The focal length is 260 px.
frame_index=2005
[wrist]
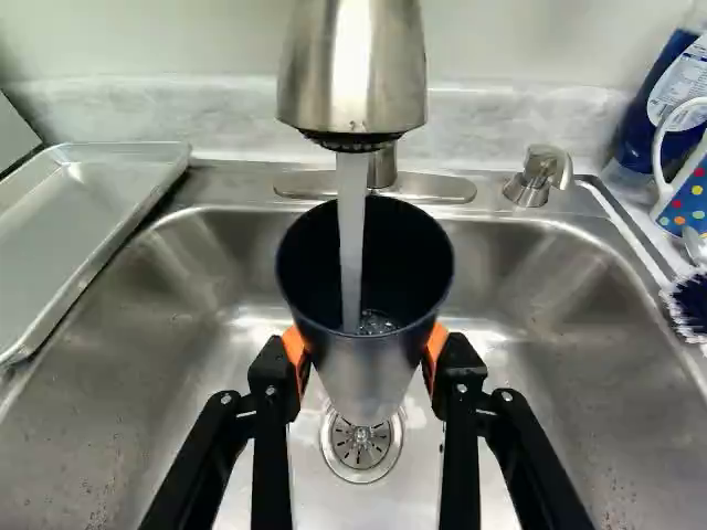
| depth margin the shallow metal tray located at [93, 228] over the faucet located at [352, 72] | 219 millimetres. |
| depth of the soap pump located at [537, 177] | 307 millimetres. |
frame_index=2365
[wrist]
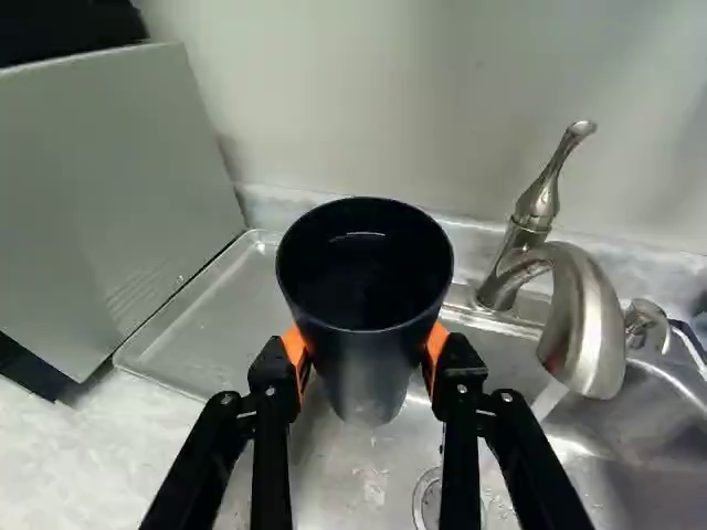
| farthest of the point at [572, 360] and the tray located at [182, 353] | The tray located at [182, 353]. |
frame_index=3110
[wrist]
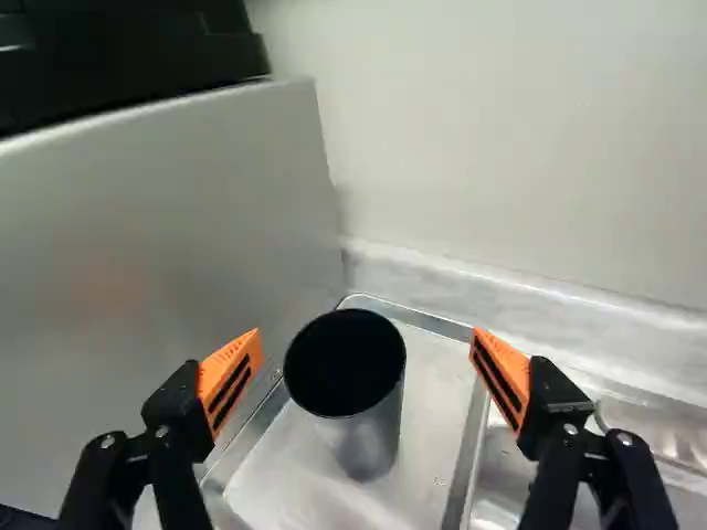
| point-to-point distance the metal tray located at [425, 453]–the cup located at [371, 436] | 132 millimetres. |
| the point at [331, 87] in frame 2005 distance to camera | 76 millimetres. |
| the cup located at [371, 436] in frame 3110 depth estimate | 184 millimetres. |
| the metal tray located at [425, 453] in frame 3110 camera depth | 277 millimetres. |
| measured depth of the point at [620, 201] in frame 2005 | 336 millimetres. |
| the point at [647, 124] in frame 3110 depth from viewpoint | 219 millimetres. |
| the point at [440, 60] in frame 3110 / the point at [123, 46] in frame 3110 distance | 258 millimetres. |
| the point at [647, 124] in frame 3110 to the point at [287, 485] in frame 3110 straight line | 475 millimetres. |
